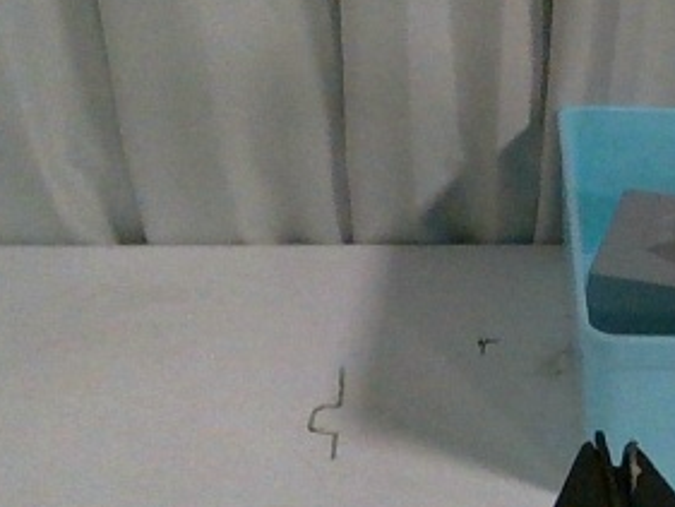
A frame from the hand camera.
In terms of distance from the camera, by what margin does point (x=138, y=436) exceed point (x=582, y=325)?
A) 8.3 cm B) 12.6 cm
B
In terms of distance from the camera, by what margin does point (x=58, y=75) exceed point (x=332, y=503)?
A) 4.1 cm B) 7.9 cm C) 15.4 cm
C
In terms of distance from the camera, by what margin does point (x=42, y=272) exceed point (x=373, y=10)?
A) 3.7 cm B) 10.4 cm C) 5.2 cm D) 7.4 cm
B
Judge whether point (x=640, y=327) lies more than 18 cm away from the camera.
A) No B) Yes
B
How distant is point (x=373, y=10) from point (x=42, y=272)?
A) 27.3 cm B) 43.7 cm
A
